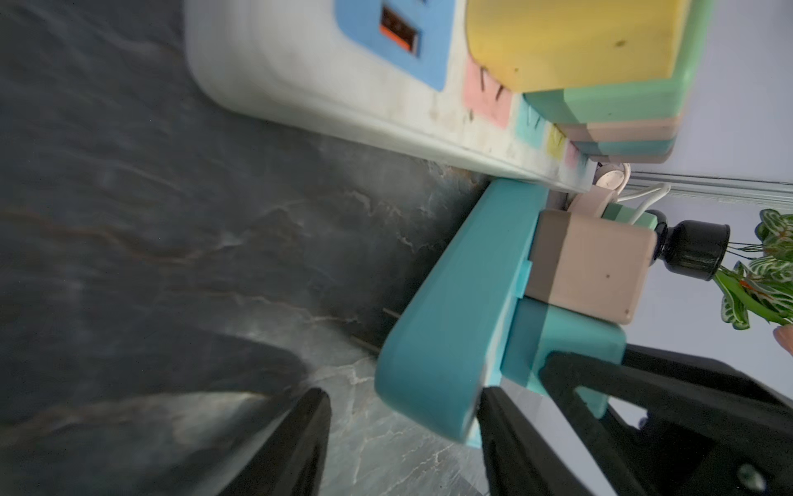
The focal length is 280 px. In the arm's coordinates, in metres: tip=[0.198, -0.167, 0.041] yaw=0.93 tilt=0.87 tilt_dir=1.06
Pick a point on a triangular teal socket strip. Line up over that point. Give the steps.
Triangular teal socket strip: pixel (463, 291)
Going straight down, the gripper lands at: (400, 402)
Gap right in the image: about 0.027 m
Gap up in the image: about 0.030 m
Image right, in the arm's axes = (cos(yaw), sin(yaw)) = (cos(0.93), sin(0.93)) = (0.598, 0.802)
Image up, in the arm's axes = (-sin(yaw), cos(yaw)) = (-0.802, 0.598)
Move = gap right * image right + gap up * image up = 0.027 * (0.598, 0.802) + 0.030 * (-0.802, 0.598) = (-0.008, 0.040) m
Goal = tip + move = (0.198, -0.167) + (-0.008, 0.040) = (0.190, -0.127) m
Distance to move = sqrt((-0.008)^2 + 0.040^2) = 0.041 m
Lined up already (within 0.02 m)? 0.041 >= 0.02, so no
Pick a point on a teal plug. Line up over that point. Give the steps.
Teal plug: pixel (561, 344)
Going straight down, the gripper lands at: (400, 402)
Gap right in the image: about 0.068 m
Gap up in the image: about -0.001 m
Image right, in the arm's axes = (cos(yaw), sin(yaw)) = (cos(0.93), sin(0.93)) = (0.598, 0.802)
Image up, in the arm's axes = (-sin(yaw), cos(yaw)) = (-0.802, 0.598)
Move = gap right * image right + gap up * image up = 0.068 * (0.598, 0.802) + (-0.001) * (-0.802, 0.598) = (0.041, 0.054) m
Goal = tip + move = (0.198, -0.167) + (0.041, 0.054) = (0.239, -0.113) m
Distance to move = sqrt(0.041^2 + 0.054^2) = 0.068 m
Lined up already (within 0.02 m)? 0.068 >= 0.02, so no
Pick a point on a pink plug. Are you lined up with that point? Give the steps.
Pink plug: pixel (588, 266)
Going straight down, the gripper lands at: (400, 402)
Gap right in the image: about 0.081 m
Gap up in the image: about 0.030 m
Image right, in the arm's axes = (cos(yaw), sin(yaw)) = (cos(0.93), sin(0.93)) = (0.598, 0.802)
Image up, in the arm's axes = (-sin(yaw), cos(yaw)) = (-0.802, 0.598)
Move = gap right * image right + gap up * image up = 0.081 * (0.598, 0.802) + 0.030 * (-0.802, 0.598) = (0.024, 0.083) m
Goal = tip + move = (0.198, -0.167) + (0.024, 0.083) = (0.222, -0.084) m
Distance to move = sqrt(0.024^2 + 0.083^2) = 0.086 m
Lined up (within 0.02 m)? 0.086 >= 0.02, so no
